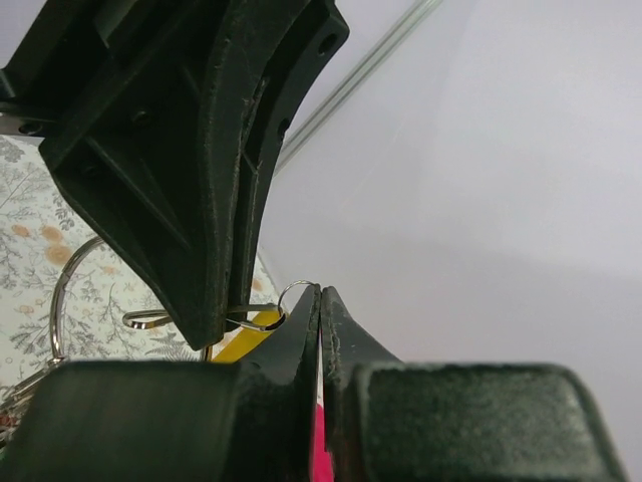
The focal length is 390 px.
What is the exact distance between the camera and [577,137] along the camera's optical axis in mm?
659

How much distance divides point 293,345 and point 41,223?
60.7 centimetres

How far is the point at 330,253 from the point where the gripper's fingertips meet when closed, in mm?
745

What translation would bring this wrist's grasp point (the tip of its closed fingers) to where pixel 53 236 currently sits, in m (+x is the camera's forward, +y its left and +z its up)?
(0.399, 0.381, 0.031)

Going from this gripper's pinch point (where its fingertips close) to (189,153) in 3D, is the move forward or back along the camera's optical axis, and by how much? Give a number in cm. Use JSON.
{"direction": "back", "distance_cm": 2.8}

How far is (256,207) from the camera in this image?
139 mm

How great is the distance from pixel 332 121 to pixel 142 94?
2.930ft

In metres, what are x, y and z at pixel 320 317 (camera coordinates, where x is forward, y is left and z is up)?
(0.110, 0.001, -0.020)

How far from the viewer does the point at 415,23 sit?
878mm

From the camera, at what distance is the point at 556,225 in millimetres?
653

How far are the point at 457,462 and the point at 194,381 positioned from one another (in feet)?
0.072

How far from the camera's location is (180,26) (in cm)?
9.9

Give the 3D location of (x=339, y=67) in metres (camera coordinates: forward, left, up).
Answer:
(0.917, -0.035, 0.416)

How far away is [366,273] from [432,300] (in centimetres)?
15.4

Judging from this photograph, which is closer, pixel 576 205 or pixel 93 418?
pixel 93 418

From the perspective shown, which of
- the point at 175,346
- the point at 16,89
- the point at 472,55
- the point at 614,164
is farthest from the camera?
the point at 472,55

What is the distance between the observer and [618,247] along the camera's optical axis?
600 mm

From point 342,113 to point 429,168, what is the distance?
279 millimetres

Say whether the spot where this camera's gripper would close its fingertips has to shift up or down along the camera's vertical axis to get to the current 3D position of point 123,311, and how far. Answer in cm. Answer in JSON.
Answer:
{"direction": "down", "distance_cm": 7.5}

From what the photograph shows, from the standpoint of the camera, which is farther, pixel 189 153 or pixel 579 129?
pixel 579 129

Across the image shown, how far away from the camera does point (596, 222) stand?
2.040ft

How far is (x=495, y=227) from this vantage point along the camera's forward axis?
0.708 meters

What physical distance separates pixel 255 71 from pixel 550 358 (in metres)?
0.680

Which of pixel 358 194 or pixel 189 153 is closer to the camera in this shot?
pixel 189 153

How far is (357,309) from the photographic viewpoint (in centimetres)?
82.9

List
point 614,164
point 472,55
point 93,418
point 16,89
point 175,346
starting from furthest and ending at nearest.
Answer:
point 472,55 → point 614,164 → point 175,346 → point 16,89 → point 93,418

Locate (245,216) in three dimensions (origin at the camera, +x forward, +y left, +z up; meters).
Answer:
(0.136, 0.027, 0.010)
